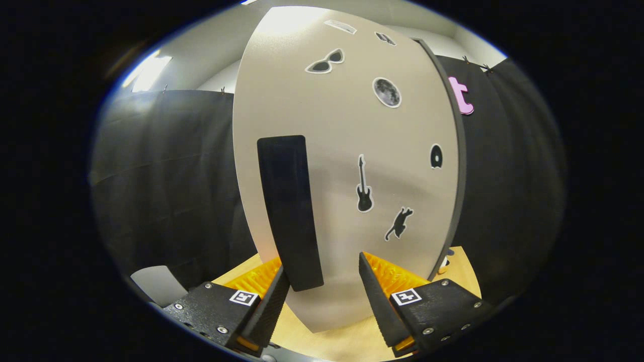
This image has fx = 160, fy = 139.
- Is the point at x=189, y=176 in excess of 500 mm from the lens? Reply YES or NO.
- YES
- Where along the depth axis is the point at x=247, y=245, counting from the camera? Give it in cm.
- 101.5 cm
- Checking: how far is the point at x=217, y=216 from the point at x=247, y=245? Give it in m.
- 0.322 m
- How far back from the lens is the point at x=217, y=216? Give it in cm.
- 89.8 cm
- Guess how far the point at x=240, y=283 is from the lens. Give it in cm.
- 8.8 cm
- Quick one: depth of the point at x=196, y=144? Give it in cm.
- 78.6 cm
